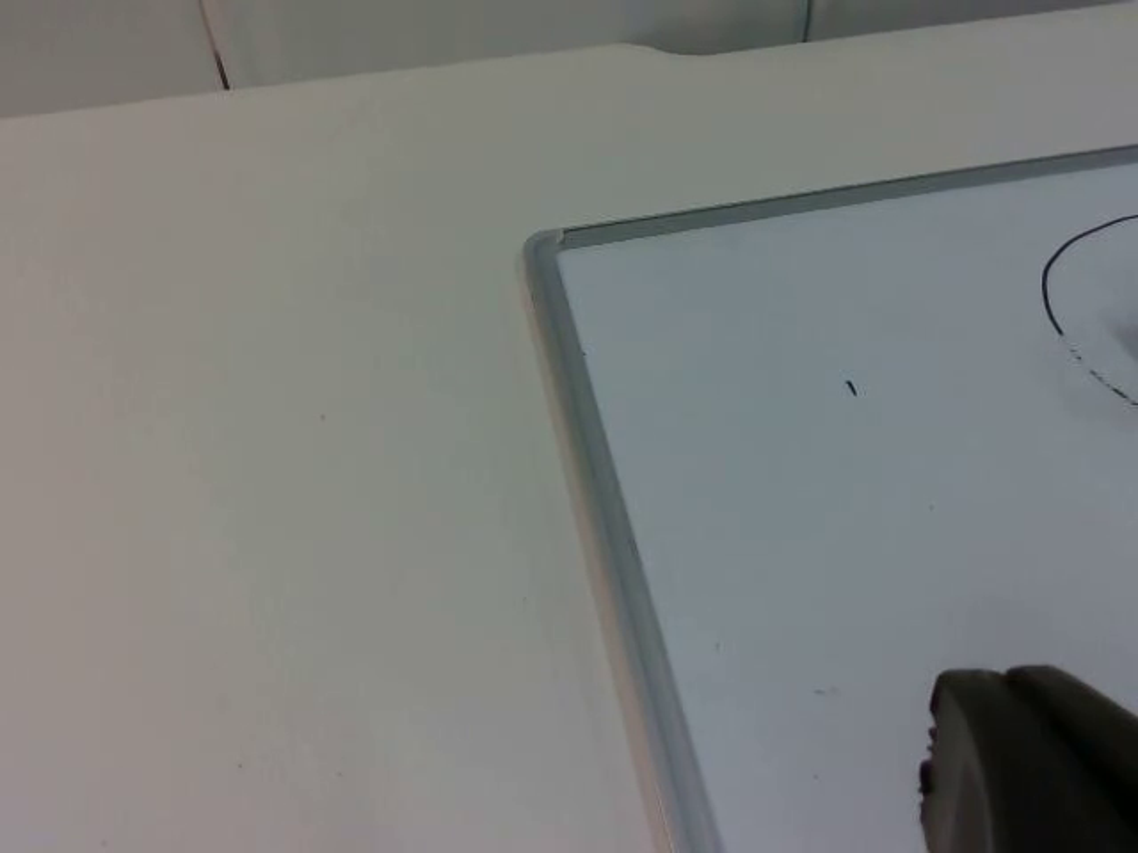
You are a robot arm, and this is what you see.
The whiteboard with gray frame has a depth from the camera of 49.4 cm.
